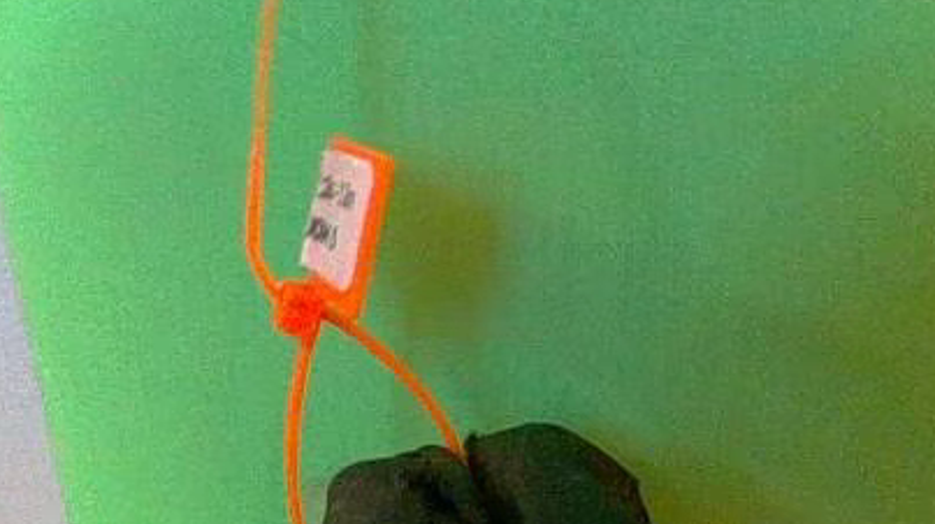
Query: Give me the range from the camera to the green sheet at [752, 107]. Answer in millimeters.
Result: ~80 mm
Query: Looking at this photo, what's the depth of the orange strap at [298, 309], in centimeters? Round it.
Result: ~11 cm
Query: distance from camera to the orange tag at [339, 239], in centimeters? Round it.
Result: ~10 cm
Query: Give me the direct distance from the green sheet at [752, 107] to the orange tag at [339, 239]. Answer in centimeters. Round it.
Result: ~4 cm
